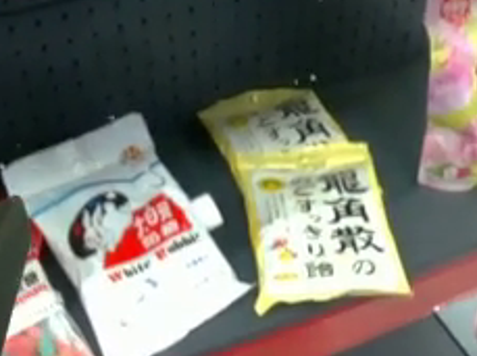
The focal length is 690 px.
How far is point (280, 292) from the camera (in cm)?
56.1
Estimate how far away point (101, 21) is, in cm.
62.6
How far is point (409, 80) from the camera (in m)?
0.795
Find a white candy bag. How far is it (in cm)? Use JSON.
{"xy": [148, 271], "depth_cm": 56.0}
